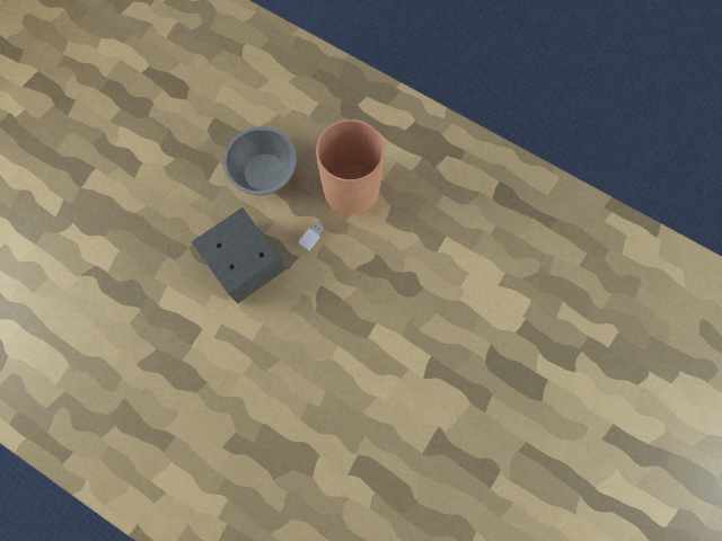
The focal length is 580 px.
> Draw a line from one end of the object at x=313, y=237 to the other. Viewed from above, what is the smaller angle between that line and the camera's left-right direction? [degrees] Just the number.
55
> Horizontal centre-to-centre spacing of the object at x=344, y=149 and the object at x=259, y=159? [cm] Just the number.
10.6
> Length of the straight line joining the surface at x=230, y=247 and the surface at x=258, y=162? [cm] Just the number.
13.0
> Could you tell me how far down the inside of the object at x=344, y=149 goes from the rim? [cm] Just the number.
9.8
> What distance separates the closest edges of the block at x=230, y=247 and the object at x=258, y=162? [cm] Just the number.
2.2
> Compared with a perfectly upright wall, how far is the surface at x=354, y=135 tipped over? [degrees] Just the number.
1
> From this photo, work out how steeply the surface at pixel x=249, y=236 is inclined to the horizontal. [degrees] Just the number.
0
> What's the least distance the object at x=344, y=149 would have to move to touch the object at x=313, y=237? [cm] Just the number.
2.5
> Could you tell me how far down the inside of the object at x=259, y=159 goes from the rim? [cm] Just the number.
3.3
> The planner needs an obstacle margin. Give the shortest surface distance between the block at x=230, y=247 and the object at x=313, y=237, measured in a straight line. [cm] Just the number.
2.9
